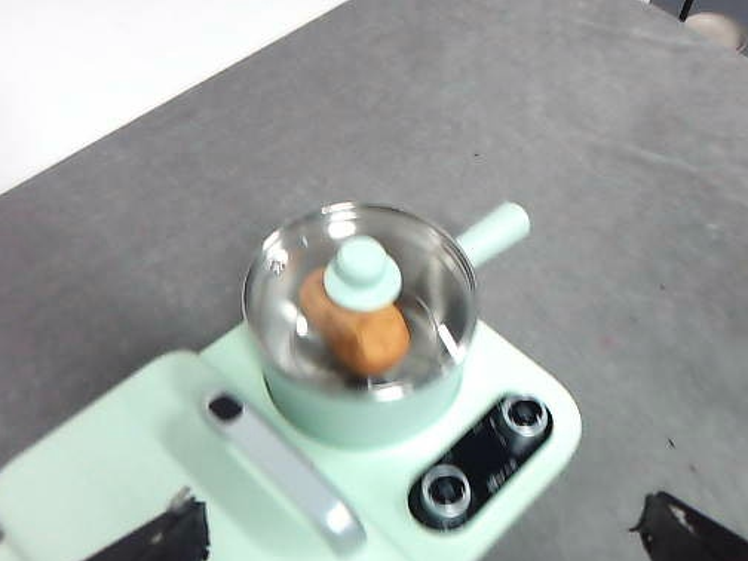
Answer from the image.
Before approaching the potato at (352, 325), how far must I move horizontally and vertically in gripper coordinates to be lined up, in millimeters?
The gripper should go 50 millimetres left and 65 millimetres down.
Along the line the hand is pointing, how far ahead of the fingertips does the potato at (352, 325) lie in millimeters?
About 316 millimetres, forward only.
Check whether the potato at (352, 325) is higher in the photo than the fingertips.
Yes.
